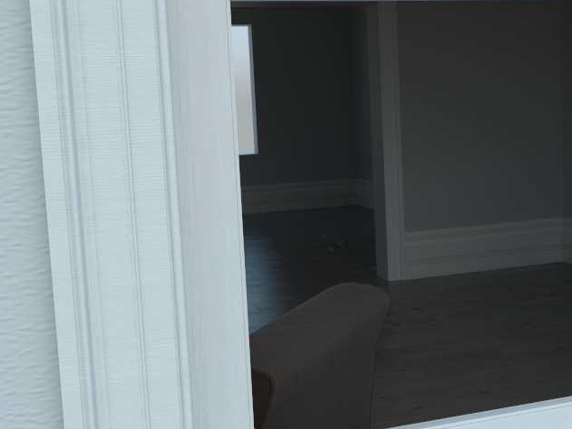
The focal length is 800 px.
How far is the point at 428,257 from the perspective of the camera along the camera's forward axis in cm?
607

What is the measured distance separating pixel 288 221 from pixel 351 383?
7337 mm

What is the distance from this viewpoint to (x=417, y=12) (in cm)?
587

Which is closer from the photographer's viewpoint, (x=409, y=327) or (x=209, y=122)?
(x=209, y=122)

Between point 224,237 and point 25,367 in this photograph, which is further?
point 224,237

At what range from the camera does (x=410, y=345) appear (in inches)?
173

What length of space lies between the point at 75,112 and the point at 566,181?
19.9 feet

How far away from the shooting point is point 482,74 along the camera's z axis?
239 inches

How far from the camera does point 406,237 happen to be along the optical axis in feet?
19.7

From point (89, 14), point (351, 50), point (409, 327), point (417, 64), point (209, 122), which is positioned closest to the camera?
point (89, 14)

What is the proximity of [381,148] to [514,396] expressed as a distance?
272 centimetres

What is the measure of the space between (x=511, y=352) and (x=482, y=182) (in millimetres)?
2252

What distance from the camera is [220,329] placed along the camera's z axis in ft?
3.35

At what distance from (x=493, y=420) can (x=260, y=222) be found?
333 inches

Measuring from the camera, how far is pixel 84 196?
803 millimetres

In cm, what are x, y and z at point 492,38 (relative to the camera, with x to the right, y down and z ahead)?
(158, -135, 606)

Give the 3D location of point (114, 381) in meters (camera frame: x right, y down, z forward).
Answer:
(-0.18, 0.17, 0.84)

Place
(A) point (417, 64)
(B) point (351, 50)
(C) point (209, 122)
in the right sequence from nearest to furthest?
(C) point (209, 122), (A) point (417, 64), (B) point (351, 50)

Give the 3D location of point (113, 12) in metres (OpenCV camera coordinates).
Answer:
(-0.17, -0.20, 0.80)

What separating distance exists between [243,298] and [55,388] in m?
0.27

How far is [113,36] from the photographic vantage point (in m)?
0.80

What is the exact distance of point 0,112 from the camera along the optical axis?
2.59ft

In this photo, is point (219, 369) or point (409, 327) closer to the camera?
point (219, 369)
